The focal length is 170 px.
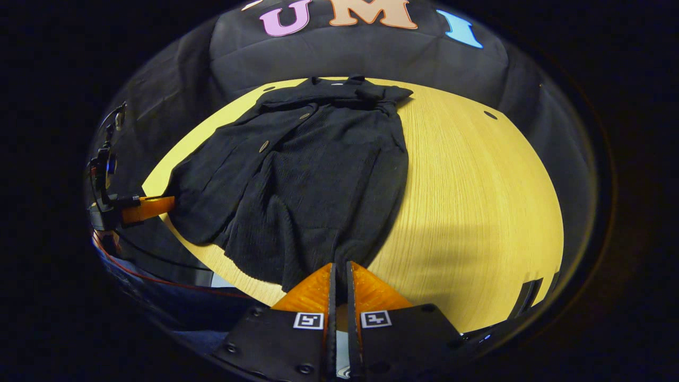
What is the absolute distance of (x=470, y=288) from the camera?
111mm

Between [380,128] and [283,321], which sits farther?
[380,128]

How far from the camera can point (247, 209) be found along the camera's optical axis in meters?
0.164

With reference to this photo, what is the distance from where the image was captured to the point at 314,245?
0.148m

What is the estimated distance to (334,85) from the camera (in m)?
0.323

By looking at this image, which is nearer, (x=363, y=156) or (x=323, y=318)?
(x=323, y=318)

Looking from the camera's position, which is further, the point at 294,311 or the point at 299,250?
the point at 299,250

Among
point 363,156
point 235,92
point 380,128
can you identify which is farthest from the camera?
point 235,92

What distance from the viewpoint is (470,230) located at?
146 millimetres

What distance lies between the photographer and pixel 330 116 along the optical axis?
0.270 metres

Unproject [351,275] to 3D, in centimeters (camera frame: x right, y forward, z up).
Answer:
(1.2, 11.6, -5.5)

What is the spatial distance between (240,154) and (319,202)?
165 mm

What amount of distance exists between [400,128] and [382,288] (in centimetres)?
26.4

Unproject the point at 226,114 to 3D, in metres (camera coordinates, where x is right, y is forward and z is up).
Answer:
(-0.345, 0.402, 0.337)

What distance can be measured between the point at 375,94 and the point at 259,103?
25.7cm

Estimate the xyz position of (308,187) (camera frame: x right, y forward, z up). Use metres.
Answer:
(-0.028, 0.186, 0.025)

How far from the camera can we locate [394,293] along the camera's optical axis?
0.091 m

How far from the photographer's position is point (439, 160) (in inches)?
8.12

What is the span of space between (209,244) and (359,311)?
0.179m

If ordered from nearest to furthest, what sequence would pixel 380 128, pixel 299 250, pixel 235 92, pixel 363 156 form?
1. pixel 299 250
2. pixel 363 156
3. pixel 380 128
4. pixel 235 92

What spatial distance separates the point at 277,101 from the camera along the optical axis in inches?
12.08

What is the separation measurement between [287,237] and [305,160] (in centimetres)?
11.6

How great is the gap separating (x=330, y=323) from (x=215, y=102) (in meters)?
1.289
